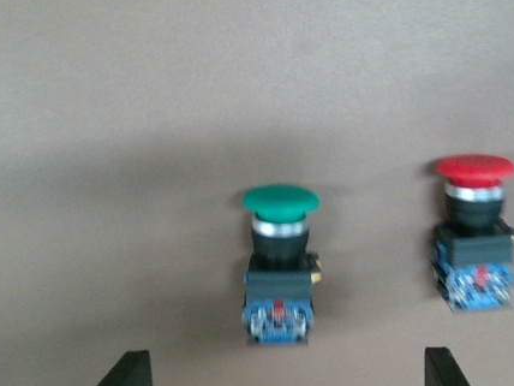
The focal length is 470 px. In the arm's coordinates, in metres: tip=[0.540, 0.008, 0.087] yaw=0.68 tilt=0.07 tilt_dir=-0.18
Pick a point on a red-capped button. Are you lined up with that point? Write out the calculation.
Red-capped button: at (474, 172)
Spot straight below the gripper: (288, 288)
Offset right in the image ~ 0.089 m
Offset up in the image ~ 0.055 m
Image right, in the arm's axes = (cos(yaw), sin(yaw)) = (cos(0.68), sin(0.68)) = (0.778, 0.629)
Image up, in the arm's axes = (-sin(yaw), cos(yaw)) = (-0.629, 0.778)
Move = offset right * image right + offset up * image up = 0.089 * (0.778, 0.629) + 0.055 * (-0.629, 0.778) = (0.035, 0.099) m
Target = tip + move = (0.540, 0.008) + (0.035, 0.099) = (0.575, 0.107) m
Distance to move = sqrt(0.035**2 + 0.099**2) = 0.105 m
Lined up (within 0.02 m)? 0.105 >= 0.02, so no
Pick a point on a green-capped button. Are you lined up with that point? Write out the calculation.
Green-capped button: at (276, 203)
Spot straight below the gripper: (288, 288)
Offset right in the image ~ -0.004 m
Offset up in the image ~ 0.042 m
Image right, in the arm's axes = (cos(yaw), sin(yaw)) = (cos(0.68), sin(0.68)) = (0.778, 0.629)
Image up, in the arm's axes = (-sin(yaw), cos(yaw)) = (-0.629, 0.778)
Move = offset right * image right + offset up * image up = -0.004 * (0.778, 0.629) + 0.042 * (-0.629, 0.778) = (-0.030, 0.030) m
Target = tip + move = (0.540, 0.008) + (-0.030, 0.030) = (0.510, 0.038) m
Distance to move = sqrt((-0.030)**2 + 0.030**2) = 0.042 m
Lined up (within 0.02 m)? 0.042 >= 0.02, so no
